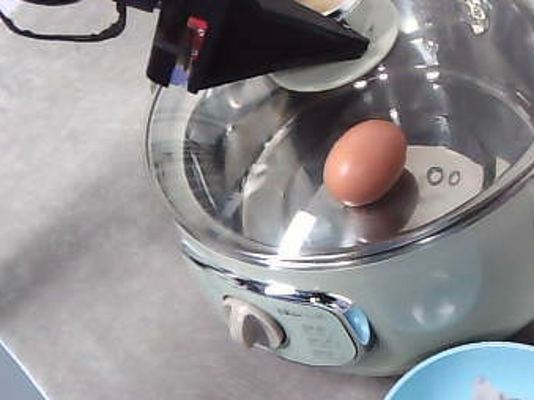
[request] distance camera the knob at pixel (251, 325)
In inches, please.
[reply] Along the camera's viewing axis, the knob at pixel (251, 325) is 14.8 inches out.
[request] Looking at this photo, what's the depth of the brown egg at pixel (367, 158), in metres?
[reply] The distance between the lens and the brown egg at pixel (367, 158) is 0.415 metres.
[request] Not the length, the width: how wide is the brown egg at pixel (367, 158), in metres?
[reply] The width across the brown egg at pixel (367, 158) works out to 0.046 metres.
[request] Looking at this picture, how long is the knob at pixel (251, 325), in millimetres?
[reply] The longest visible dimension of the knob at pixel (251, 325) is 34 millimetres.
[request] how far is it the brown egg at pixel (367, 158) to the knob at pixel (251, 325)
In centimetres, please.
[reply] Measured point to point, the brown egg at pixel (367, 158) and the knob at pixel (251, 325) are 12.4 centimetres apart.
